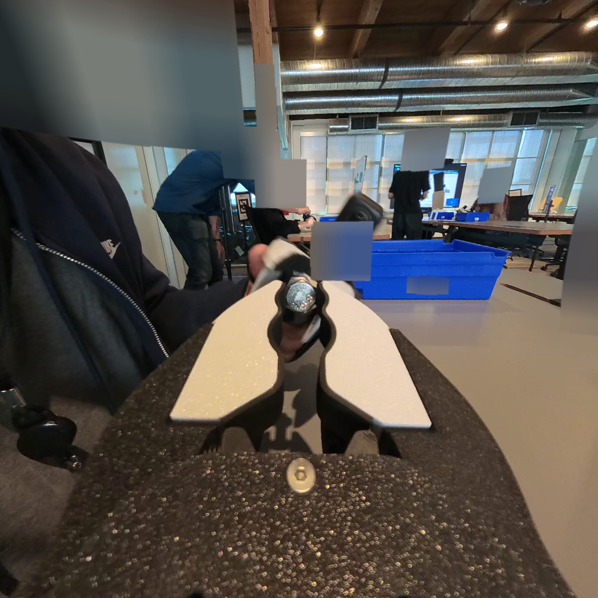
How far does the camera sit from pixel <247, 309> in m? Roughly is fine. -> around 0.10 metres
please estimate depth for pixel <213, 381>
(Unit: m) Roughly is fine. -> around 0.07 metres
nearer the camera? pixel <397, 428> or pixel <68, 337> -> pixel <397, 428>
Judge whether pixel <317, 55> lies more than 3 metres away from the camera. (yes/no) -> yes
